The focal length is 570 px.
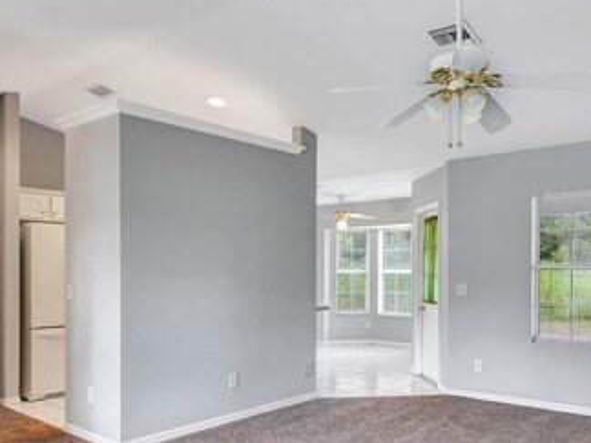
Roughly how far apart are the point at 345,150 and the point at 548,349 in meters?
2.97

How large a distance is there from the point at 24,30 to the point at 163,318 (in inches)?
84.1

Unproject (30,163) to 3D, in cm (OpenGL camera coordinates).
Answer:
(-278, 59, -632)

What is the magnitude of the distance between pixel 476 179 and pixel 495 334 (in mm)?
1601

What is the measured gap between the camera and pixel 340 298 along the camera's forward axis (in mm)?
10475

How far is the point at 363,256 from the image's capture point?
10275 millimetres

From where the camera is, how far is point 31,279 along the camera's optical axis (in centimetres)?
575

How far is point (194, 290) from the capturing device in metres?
4.63

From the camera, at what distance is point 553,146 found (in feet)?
17.4

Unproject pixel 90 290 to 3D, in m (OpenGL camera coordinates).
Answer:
(-1.54, -0.54, -4.39)

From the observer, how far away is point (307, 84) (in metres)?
4.81

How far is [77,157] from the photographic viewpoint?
462 centimetres

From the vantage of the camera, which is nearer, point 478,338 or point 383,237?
point 478,338

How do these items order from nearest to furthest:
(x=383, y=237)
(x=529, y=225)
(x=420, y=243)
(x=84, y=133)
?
(x=84, y=133) → (x=529, y=225) → (x=420, y=243) → (x=383, y=237)

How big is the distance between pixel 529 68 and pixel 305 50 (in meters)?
1.58

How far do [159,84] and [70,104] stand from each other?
49.1 inches

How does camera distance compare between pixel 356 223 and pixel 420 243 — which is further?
pixel 356 223

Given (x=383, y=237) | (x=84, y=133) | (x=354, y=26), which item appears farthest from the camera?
(x=383, y=237)

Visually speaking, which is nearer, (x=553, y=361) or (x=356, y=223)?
(x=553, y=361)

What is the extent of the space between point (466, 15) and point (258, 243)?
103 inches

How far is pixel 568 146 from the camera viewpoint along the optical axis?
5.22m

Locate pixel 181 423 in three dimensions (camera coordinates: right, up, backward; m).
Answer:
(-0.89, -1.60, -4.40)

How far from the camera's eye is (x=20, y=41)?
4.14 meters
